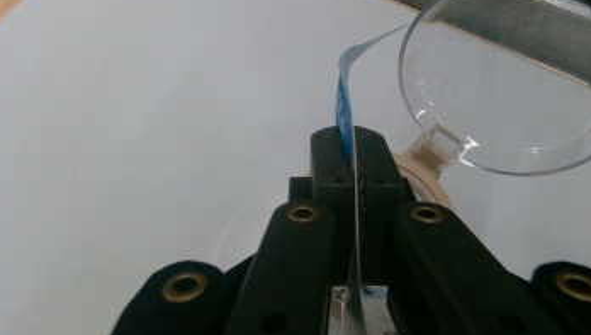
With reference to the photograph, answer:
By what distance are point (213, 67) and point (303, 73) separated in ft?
0.233

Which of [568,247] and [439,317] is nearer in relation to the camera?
[439,317]

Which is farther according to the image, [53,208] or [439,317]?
[53,208]

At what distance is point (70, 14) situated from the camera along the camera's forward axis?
0.301 meters

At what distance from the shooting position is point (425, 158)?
0.568 ft

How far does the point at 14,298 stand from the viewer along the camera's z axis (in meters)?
0.224

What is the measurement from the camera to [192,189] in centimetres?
25.7

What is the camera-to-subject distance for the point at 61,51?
0.946 ft

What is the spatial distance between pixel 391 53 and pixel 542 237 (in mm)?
190

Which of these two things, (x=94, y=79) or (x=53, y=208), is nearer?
(x=53, y=208)

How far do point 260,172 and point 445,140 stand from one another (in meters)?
0.141

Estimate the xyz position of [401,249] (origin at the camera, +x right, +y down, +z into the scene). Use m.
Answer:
(0.022, 0.017, 0.074)

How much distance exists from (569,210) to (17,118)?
1.356 feet

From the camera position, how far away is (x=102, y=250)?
238mm

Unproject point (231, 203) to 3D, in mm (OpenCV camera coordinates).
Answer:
(-43, 24, 255)

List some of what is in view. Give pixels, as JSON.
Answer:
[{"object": "clear glass cup", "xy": [520, 65]}]

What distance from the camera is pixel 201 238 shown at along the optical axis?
0.803 feet

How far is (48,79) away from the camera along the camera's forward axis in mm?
279
